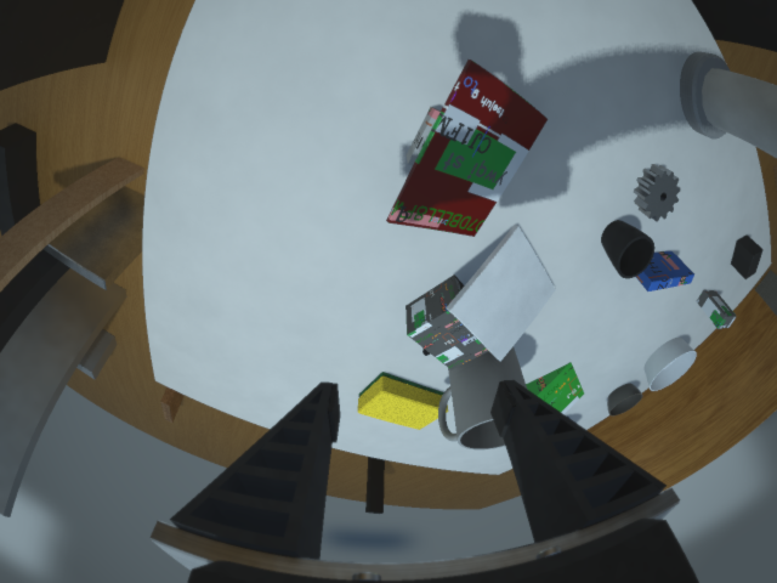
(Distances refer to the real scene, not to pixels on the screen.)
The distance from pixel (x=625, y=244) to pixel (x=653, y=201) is 6.1 cm.
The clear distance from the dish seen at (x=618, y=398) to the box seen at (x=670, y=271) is 28.6 cm.
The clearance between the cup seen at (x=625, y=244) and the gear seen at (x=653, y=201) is 1.8 cm.
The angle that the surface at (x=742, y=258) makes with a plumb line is 0 deg.
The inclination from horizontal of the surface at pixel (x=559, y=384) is 22 deg.
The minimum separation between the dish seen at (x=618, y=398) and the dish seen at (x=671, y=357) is 2.2 cm.
